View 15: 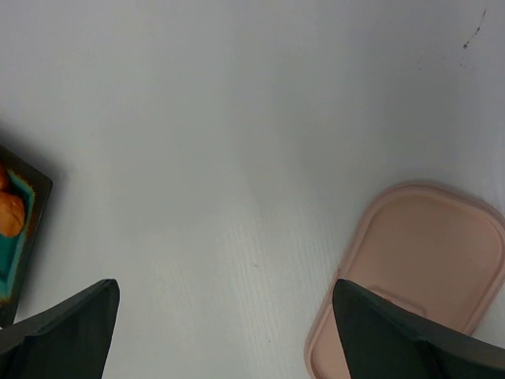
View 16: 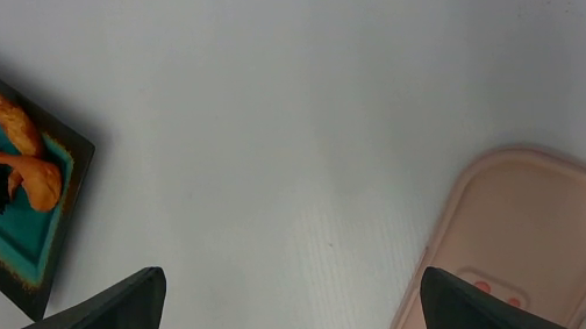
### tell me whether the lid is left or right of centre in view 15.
right

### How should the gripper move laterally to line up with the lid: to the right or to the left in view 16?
right

